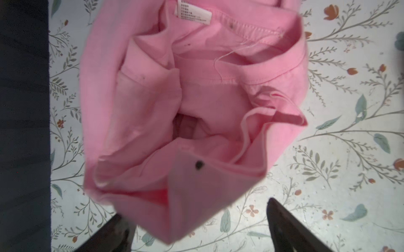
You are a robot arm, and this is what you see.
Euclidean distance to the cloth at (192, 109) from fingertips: 9.6 centimeters
